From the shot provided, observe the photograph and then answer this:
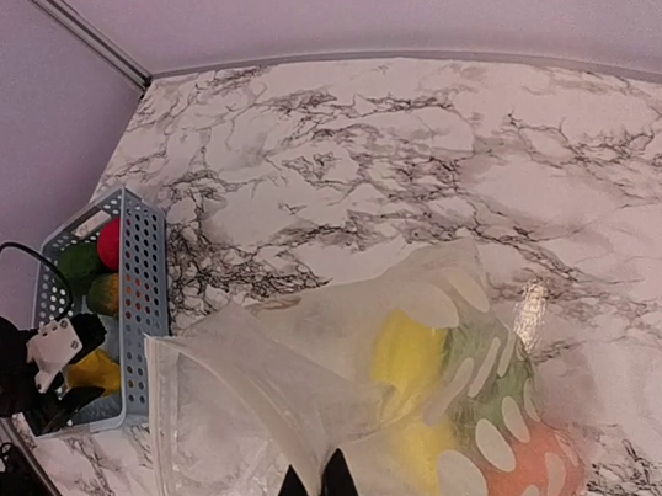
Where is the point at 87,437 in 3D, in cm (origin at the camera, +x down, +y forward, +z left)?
(25.8, 47.1, 32.8)

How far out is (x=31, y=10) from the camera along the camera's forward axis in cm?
54.5

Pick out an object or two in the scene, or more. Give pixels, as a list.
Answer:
- zipper strip (156, 456)
- clear polka-dot zip-top bag (325, 383)

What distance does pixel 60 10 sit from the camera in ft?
1.894

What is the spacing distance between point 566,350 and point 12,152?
32.91 inches

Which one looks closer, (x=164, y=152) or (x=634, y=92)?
(x=634, y=92)

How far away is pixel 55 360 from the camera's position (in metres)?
0.335

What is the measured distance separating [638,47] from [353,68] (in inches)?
13.17

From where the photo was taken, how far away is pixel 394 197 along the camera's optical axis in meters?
0.406

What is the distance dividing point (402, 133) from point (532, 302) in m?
0.215

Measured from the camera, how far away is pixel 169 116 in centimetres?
64.0

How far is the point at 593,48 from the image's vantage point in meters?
0.356

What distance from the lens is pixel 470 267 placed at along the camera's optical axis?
345 millimetres

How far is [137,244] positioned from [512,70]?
1.524ft

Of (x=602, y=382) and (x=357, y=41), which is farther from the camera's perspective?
(x=357, y=41)

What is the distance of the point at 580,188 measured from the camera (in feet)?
1.076

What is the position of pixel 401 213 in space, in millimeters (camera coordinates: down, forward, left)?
(-32, 396, -67)

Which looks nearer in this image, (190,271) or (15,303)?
(190,271)
